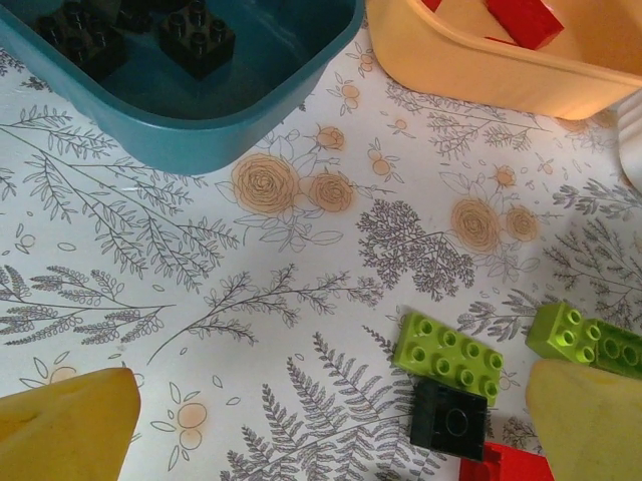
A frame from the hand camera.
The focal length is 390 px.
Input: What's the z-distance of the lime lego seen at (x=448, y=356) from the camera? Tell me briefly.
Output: 22.1cm.
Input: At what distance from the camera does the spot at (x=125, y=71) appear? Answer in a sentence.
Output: I'd estimate 22.5cm.
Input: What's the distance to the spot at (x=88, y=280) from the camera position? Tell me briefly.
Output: 18.7cm, roughly.
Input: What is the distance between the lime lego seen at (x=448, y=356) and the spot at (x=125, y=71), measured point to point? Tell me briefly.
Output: Estimated: 24.8cm.
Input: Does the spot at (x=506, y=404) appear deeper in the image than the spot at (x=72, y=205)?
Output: Yes
